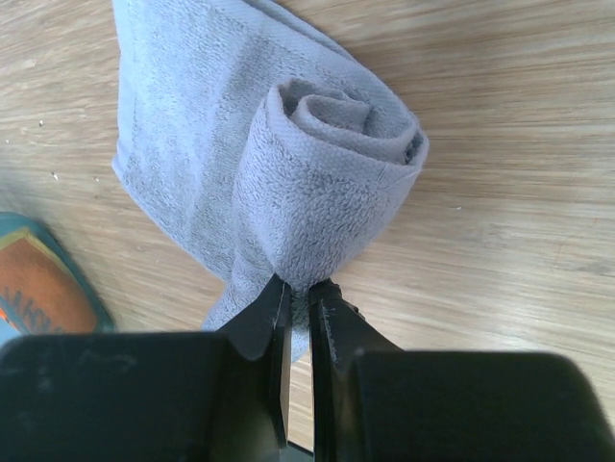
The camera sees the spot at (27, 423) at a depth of 3 cm.
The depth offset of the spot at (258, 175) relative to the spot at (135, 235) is -18 cm.
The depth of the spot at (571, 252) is 14 cm.
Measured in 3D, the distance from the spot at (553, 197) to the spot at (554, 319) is 5 cm.
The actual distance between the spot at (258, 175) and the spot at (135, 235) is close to 22 cm.
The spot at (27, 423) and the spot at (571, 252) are 16 cm apart.
